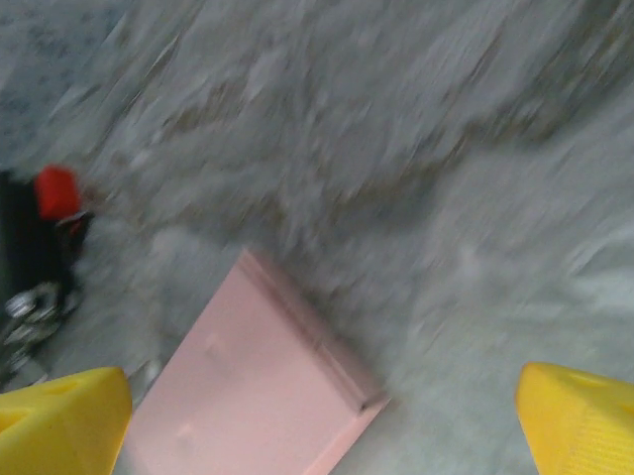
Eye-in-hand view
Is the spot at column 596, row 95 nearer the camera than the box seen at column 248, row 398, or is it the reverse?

spot at column 596, row 95

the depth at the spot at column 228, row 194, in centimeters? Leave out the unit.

34.2

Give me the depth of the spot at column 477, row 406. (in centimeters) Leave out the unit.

21.7

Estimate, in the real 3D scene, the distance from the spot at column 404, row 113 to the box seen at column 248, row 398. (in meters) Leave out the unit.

0.216

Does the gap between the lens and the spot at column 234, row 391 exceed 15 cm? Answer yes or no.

yes

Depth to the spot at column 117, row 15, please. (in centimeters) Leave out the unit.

48.7

